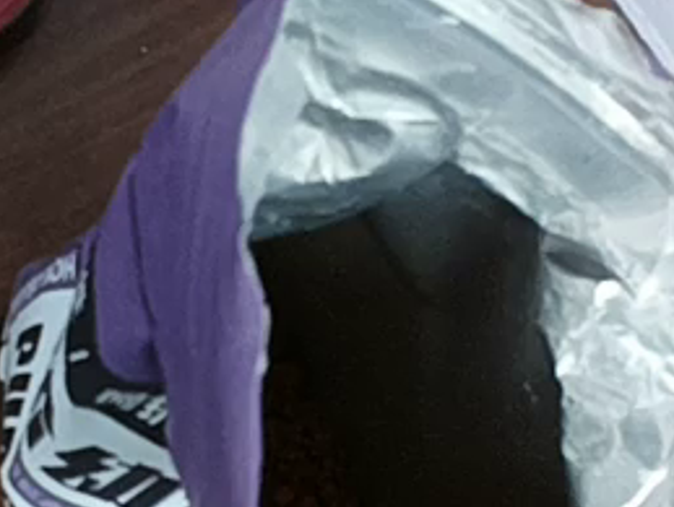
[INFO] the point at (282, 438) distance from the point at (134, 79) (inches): 8
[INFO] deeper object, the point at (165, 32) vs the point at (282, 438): point at (165, 32)
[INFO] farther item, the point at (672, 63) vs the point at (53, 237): point at (672, 63)
